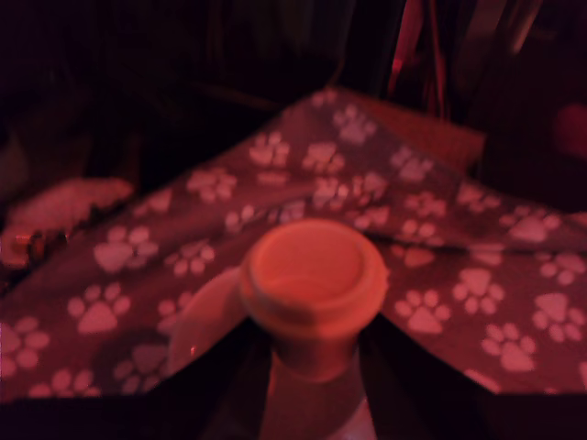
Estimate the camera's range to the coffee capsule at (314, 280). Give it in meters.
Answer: 0.099
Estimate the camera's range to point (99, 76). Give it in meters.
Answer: 0.321
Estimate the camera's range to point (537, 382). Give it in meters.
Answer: 0.244
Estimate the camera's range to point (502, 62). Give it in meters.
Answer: 1.614
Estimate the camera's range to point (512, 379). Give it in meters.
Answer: 0.244
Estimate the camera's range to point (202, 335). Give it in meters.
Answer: 0.170
